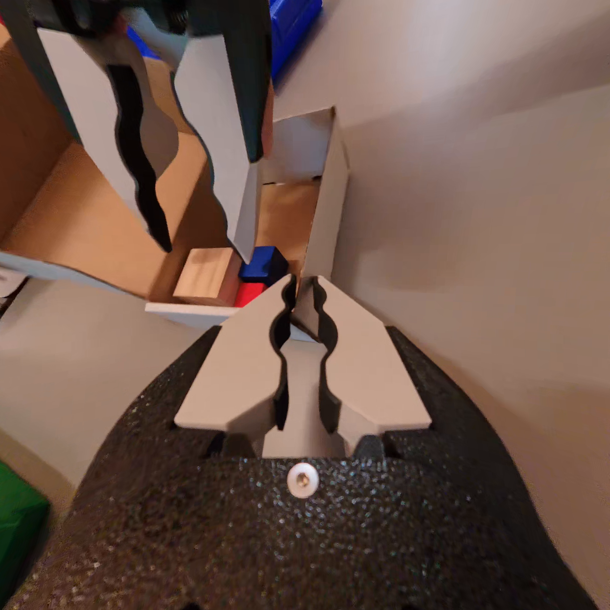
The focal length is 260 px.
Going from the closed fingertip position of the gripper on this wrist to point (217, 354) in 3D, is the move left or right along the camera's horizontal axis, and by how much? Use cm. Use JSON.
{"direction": "left", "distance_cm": 2.9}

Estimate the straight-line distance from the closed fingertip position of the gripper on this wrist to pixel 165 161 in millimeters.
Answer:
114

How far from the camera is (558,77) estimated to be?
0.186 meters

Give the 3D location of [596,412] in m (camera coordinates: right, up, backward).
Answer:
(0.131, -0.048, -0.115)

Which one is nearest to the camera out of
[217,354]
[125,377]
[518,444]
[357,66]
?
[217,354]

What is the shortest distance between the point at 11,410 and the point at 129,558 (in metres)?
0.354

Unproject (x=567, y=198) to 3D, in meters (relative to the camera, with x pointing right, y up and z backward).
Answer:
(0.157, 0.064, -0.153)

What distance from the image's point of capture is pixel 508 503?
5.1cm

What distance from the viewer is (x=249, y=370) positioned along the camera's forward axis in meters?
0.079

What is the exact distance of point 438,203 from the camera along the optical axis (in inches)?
7.17

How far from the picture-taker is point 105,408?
217 millimetres

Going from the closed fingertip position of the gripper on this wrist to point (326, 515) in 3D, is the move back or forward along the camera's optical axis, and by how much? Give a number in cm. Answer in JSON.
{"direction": "back", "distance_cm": 10.7}

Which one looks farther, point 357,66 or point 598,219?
point 357,66

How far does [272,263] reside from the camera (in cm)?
18.3

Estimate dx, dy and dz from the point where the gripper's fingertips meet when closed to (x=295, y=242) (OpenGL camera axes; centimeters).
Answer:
(-0.8, 3.8, -6.0)

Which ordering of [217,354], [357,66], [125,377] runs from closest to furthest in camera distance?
[217,354], [125,377], [357,66]

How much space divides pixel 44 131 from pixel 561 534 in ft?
1.256

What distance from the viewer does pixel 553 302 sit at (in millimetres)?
137

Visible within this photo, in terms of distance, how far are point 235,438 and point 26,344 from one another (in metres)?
0.386

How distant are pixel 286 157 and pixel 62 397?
30.2cm

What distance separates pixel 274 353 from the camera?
0.084 metres

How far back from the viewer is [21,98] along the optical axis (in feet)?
0.570

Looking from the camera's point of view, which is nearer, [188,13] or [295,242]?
[188,13]

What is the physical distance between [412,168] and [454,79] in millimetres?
100

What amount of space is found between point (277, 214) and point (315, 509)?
0.730ft

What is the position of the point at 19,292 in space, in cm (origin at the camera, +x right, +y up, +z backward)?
(-39.6, 1.8, -35.5)

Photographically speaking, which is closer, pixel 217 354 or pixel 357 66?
pixel 217 354
